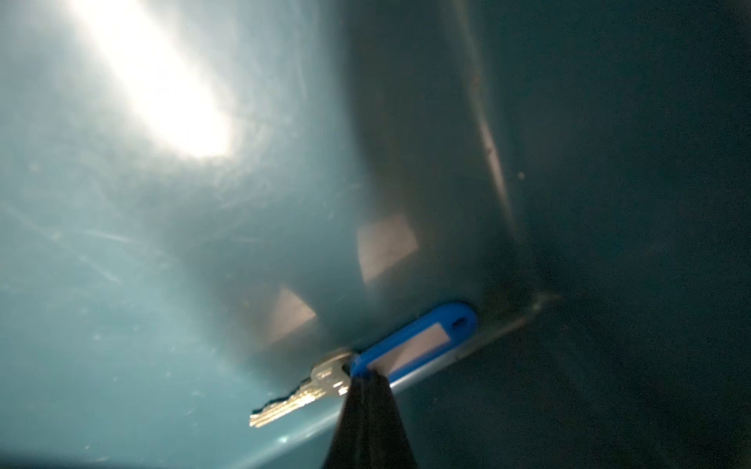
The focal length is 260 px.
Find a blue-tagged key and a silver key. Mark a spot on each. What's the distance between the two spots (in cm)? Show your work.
Blue-tagged key: at (434, 334), depth ≈ 9.3 cm
Silver key: at (327, 382), depth ≈ 9.8 cm
Difference across the image ≈ 4.3 cm
Depth difference = 9.8 - 9.3 = 0.5 cm
Total distance = sqrt(difference across the image^2 + depth difference^2) = sqrt(4.3^2 + 0.5^2) = 4.3 cm
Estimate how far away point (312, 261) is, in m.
0.073
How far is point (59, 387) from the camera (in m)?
0.074
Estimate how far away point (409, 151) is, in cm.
6.1
